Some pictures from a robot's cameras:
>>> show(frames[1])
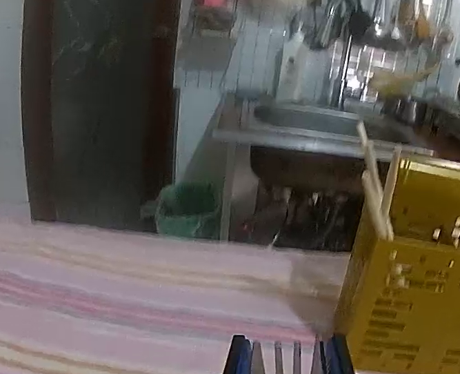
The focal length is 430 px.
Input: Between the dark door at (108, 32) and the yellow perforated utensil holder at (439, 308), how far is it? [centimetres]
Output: about 151.7 centimetres
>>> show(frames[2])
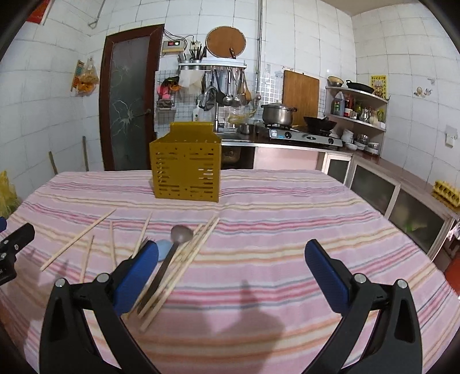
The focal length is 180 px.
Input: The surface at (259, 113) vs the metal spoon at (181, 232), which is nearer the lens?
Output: the metal spoon at (181, 232)
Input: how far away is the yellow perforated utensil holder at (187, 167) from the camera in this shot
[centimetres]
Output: about 35.8 centimetres
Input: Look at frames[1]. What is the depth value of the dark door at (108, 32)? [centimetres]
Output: about 149.2 centimetres
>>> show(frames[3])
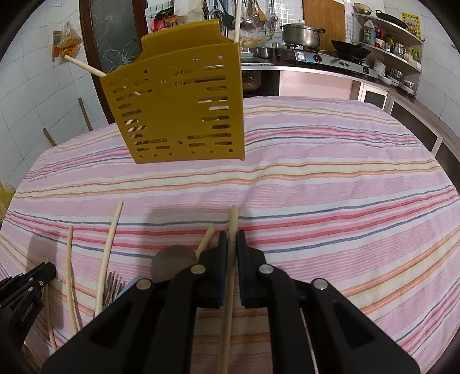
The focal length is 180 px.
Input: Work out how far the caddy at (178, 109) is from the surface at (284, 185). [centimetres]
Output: about 12.9 centimetres
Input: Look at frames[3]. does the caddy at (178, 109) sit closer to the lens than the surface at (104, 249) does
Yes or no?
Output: no
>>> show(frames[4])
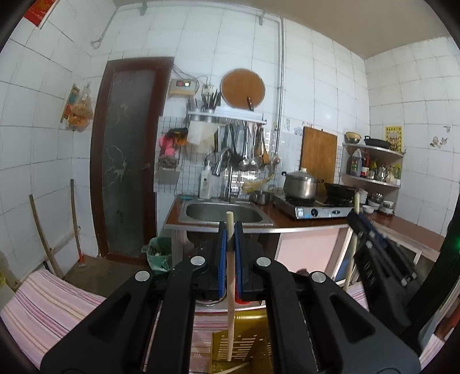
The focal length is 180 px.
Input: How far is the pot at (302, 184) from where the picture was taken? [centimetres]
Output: about 108.5 centimetres
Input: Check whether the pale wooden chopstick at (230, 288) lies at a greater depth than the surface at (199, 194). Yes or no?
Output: no
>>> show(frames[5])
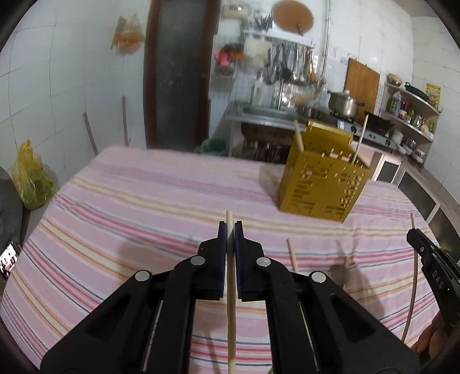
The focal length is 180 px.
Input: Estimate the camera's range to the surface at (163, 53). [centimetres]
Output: about 117.6 centimetres
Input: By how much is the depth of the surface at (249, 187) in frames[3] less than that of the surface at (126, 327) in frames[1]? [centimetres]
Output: 17.8 centimetres
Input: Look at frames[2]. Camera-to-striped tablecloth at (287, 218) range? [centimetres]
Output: about 33.0 centimetres
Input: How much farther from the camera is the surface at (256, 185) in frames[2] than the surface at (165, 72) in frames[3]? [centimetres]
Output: 32.9 centimetres
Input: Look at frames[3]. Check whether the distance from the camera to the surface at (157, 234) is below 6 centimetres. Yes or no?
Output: no
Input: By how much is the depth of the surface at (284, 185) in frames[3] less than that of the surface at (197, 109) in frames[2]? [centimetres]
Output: 126.4 centimetres
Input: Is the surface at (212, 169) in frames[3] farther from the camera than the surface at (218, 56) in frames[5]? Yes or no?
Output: no
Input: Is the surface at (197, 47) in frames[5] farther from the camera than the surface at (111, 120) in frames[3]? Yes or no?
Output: no
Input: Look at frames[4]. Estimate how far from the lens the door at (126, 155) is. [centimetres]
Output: about 125.2 centimetres
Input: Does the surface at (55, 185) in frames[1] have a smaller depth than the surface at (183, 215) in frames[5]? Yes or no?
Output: no
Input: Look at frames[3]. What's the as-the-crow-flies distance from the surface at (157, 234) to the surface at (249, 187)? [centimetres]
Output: about 9.4 centimetres
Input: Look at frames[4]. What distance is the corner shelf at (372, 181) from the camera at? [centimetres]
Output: about 129.0 centimetres
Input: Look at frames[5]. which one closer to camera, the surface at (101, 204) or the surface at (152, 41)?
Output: the surface at (101, 204)
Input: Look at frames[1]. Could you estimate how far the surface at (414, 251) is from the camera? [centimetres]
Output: about 27.3 centimetres
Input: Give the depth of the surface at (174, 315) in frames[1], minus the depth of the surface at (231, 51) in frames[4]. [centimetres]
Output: -86.0 centimetres
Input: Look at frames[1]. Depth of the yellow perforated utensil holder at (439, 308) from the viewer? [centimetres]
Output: about 28.6 centimetres
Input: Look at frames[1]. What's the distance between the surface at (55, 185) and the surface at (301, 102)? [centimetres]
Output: about 106.7 centimetres
